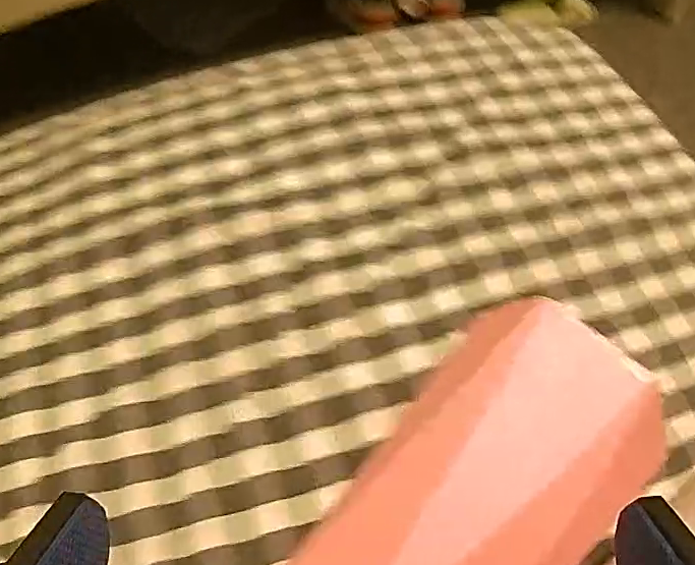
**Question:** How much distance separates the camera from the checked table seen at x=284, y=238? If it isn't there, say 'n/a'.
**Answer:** 24 centimeters.

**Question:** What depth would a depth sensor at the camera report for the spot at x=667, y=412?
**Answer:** 19 centimeters.

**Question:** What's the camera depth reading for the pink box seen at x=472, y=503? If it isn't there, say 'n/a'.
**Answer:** 13 centimeters.

